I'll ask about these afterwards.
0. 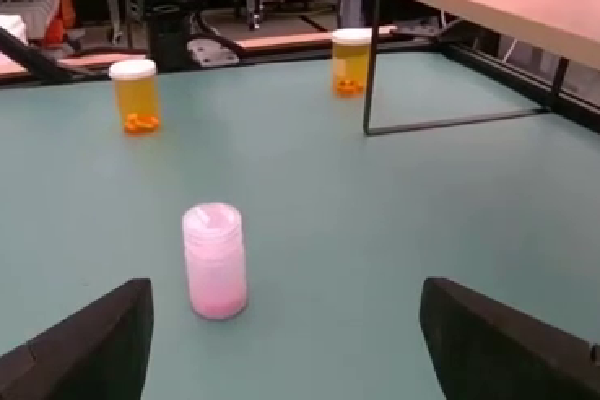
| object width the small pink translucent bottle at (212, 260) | 3.2cm |
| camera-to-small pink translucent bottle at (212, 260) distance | 28.1cm |
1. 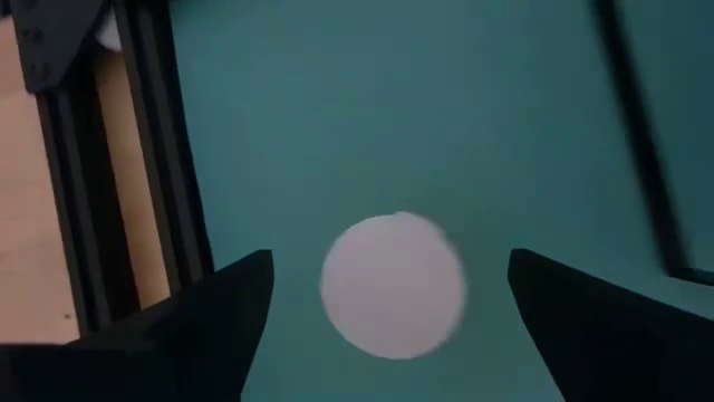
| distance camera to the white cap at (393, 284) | 10.6cm |
